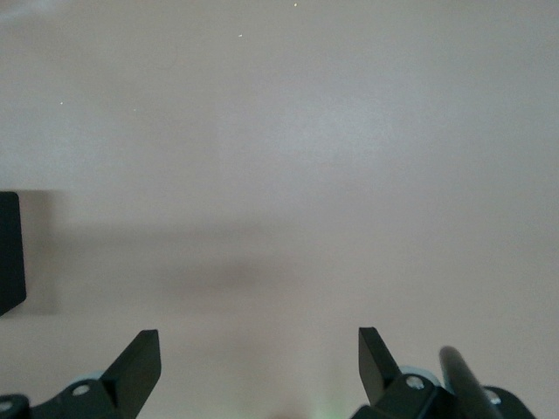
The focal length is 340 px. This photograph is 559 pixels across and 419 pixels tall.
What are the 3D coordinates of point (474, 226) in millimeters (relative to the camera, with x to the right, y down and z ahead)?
(377, 31, 656)

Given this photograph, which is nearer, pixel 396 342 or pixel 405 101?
pixel 405 101

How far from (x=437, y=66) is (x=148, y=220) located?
0.620m

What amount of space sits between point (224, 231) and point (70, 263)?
0.321 metres

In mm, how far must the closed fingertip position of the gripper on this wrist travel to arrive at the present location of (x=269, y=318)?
545

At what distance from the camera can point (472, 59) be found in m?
0.617

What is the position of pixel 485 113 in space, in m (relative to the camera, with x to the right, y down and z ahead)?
(0.382, -0.182, 0.629)

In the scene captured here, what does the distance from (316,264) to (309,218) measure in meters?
0.094

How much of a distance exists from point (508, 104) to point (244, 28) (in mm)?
510

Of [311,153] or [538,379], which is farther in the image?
[538,379]

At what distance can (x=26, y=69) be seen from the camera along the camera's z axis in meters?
0.631

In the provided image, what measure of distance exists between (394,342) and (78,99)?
0.785m

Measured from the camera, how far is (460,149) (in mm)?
638

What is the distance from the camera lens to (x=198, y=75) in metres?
0.628

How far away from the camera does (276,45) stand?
0.620 m

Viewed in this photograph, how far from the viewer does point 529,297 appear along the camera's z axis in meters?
0.672

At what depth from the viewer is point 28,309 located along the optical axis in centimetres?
69.0

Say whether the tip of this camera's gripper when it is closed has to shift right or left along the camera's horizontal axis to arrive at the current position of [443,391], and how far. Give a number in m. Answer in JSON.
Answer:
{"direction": "right", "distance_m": 0.065}

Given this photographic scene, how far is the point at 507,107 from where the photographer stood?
62.6 cm

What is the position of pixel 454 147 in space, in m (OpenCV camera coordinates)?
(0.328, -0.121, 0.637)

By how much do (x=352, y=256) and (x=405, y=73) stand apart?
1.175ft

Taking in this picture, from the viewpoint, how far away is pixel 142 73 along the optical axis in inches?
24.78

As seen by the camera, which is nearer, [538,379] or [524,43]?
[524,43]

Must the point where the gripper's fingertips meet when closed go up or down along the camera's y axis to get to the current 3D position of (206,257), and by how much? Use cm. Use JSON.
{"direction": "down", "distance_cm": 3.2}

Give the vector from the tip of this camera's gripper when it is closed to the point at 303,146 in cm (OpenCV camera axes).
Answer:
(5.2, -18.2, 47.8)
